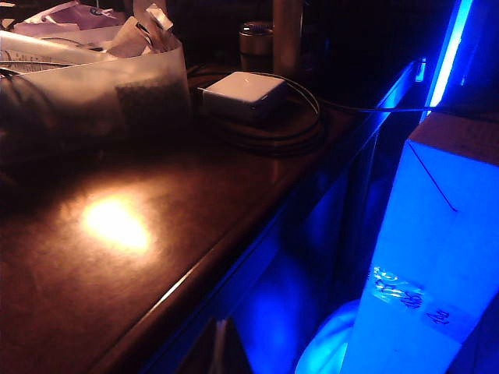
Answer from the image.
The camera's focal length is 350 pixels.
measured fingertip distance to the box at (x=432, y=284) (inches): 13.0
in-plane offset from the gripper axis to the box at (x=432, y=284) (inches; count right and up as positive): [7.2, -7.5]
